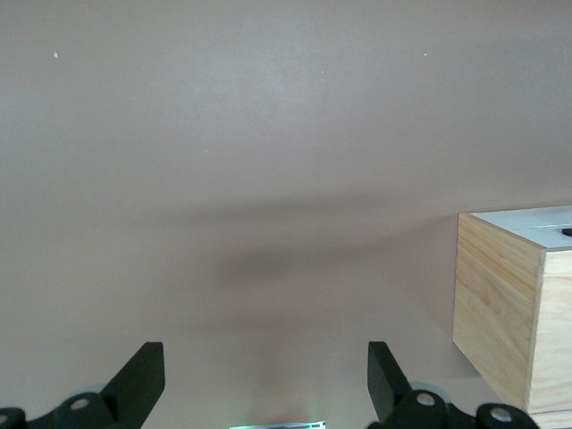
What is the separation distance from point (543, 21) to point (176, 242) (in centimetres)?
68.1

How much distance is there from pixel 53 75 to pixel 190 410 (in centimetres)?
64.7

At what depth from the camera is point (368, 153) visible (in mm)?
570

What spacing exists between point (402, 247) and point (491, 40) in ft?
1.163

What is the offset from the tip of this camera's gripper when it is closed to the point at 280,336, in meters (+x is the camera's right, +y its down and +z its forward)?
(-0.006, 0.160, 0.487)

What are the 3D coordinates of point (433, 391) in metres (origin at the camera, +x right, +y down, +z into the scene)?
(0.295, 0.350, 0.697)

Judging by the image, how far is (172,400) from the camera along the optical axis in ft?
2.240

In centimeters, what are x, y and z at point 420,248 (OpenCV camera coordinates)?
(23.5, 5.3, 61.6)

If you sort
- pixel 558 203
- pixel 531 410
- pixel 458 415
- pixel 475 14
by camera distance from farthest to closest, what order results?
pixel 558 203 → pixel 475 14 → pixel 531 410 → pixel 458 415

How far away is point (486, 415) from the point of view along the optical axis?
95 mm

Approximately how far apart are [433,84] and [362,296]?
37.9 cm

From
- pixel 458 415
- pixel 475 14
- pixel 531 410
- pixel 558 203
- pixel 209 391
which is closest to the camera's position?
pixel 458 415

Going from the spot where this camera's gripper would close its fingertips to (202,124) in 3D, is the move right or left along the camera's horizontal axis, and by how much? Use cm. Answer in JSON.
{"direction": "left", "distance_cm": 12.7}

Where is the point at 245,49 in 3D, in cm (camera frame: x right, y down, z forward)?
(-6.6, -25.6, 52.2)

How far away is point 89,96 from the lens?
1.746 feet

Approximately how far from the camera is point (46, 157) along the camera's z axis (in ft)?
1.817

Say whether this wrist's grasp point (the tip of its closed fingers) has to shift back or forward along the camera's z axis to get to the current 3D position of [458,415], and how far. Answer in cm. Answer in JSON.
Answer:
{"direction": "back", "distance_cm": 6.0}

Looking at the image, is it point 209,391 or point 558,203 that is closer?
point 558,203

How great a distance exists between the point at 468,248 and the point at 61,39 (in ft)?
2.353

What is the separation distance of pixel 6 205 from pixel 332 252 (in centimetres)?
55.5

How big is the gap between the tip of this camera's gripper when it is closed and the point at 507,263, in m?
0.441

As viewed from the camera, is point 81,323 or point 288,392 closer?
point 81,323

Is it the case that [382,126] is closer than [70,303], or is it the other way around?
[382,126]

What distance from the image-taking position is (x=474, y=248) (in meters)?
0.562

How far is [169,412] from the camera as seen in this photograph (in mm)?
690

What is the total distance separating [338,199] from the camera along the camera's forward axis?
589mm

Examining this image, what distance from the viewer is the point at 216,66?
527 millimetres
